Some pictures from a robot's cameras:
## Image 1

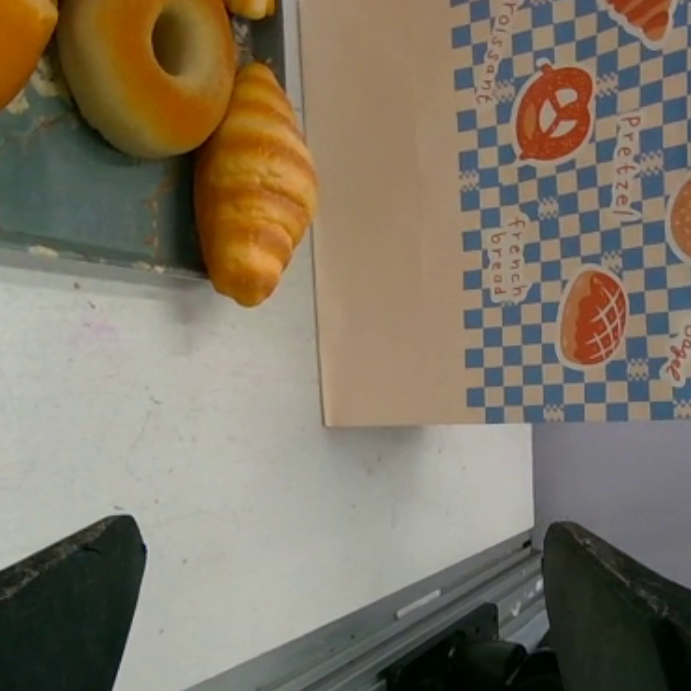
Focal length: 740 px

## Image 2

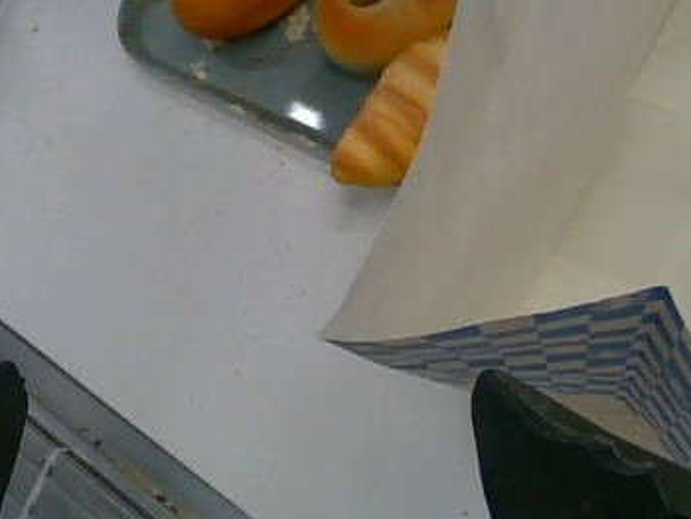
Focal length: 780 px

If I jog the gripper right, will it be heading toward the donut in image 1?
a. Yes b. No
b.
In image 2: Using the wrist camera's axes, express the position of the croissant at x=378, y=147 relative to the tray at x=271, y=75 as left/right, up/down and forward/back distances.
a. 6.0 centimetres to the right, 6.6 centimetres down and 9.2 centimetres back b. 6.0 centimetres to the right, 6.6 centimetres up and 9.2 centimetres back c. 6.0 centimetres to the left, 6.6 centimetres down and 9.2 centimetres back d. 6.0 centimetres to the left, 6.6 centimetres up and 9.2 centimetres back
a.
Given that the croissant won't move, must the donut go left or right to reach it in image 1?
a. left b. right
b.
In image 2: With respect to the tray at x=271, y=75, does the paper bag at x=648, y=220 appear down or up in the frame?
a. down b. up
a.
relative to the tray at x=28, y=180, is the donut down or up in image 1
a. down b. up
b.
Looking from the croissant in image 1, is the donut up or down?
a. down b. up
b.
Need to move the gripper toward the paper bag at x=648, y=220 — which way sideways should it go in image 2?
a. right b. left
a.
